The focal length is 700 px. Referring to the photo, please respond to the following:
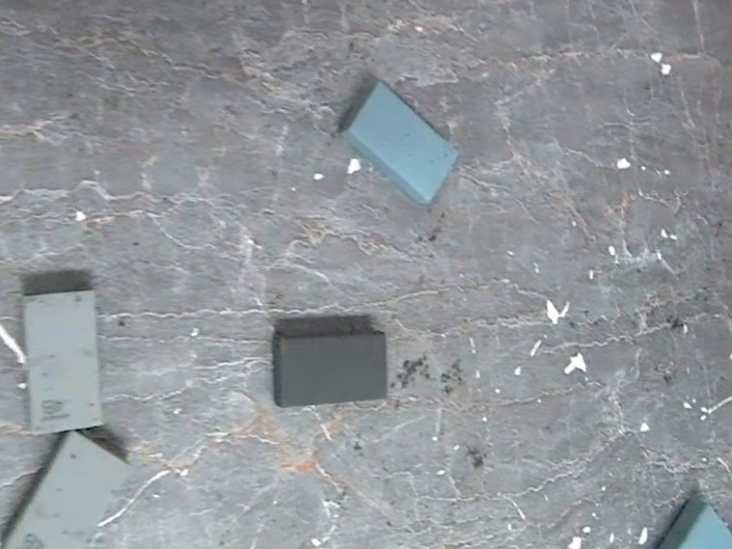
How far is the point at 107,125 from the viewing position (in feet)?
0.783

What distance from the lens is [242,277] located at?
262 millimetres

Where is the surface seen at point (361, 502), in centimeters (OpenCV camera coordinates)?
(-0.5, 8.3, 28.2)

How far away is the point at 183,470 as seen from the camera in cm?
25.0

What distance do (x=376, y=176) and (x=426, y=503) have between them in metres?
0.124

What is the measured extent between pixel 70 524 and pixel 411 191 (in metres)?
0.172

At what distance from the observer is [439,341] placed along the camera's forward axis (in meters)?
0.299

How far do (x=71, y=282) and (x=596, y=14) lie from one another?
0.259 meters

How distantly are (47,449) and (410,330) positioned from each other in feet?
0.481

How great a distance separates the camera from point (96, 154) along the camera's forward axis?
9.31 inches

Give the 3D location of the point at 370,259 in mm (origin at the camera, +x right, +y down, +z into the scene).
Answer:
(-1, -6, 286)

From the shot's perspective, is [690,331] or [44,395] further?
[690,331]

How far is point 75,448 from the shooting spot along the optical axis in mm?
223

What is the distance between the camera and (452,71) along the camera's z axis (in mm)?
305

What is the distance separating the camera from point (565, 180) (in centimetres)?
32.8

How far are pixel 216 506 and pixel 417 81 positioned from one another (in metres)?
0.178

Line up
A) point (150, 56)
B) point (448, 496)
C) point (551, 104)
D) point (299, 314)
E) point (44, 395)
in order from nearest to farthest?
point (44, 395), point (150, 56), point (299, 314), point (448, 496), point (551, 104)

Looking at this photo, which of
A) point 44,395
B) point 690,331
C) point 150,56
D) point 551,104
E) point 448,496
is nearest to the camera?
point 44,395

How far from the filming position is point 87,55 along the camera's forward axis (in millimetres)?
235

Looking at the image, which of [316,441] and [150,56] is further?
[316,441]

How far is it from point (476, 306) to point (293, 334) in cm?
8.1

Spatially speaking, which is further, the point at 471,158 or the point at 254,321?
the point at 471,158

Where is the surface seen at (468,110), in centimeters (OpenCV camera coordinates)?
(4.0, -6.5, 30.7)
